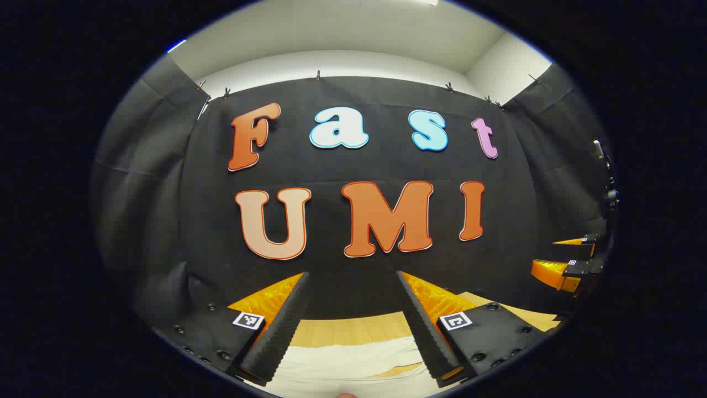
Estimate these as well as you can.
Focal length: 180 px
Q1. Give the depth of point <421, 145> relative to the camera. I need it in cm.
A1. around 64.7 cm

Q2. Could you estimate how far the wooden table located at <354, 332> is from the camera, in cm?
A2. around 52.6 cm

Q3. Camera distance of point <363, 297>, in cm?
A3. around 65.4 cm

